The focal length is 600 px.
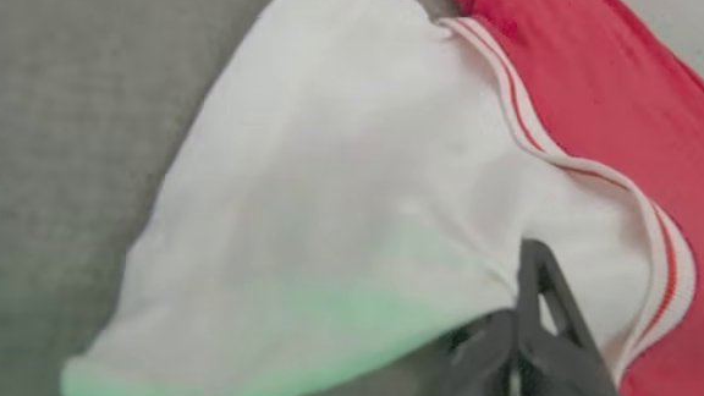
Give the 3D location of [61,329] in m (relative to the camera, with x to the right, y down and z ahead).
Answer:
(-0.054, 0.025, 0.134)

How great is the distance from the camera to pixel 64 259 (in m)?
0.14

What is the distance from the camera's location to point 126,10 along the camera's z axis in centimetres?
16.9

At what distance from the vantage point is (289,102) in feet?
0.52

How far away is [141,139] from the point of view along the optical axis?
0.16 metres

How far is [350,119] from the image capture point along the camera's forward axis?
0.16 meters

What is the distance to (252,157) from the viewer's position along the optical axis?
14.8cm

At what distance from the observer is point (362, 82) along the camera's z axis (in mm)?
170

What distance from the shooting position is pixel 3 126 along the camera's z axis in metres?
0.14

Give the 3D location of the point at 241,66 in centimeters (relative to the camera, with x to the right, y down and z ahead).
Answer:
(-2.7, -3.4, 16.4)

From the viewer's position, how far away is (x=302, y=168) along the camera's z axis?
146 millimetres
